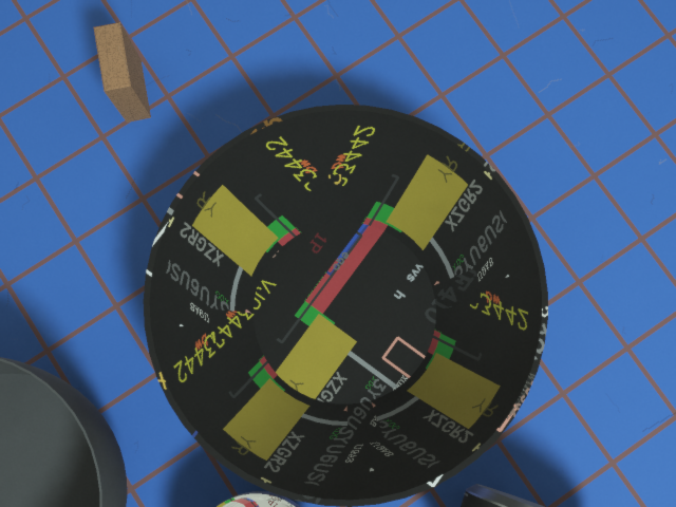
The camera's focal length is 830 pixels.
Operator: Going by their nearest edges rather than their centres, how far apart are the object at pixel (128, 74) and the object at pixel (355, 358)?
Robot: 66 millimetres
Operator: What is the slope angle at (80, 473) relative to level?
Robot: 0°
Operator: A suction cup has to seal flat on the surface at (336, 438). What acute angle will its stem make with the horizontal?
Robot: 37°
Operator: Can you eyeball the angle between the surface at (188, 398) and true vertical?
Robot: 31°
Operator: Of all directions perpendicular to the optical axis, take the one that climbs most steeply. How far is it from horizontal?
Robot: 11°
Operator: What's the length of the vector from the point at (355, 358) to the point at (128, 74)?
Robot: 200 millimetres
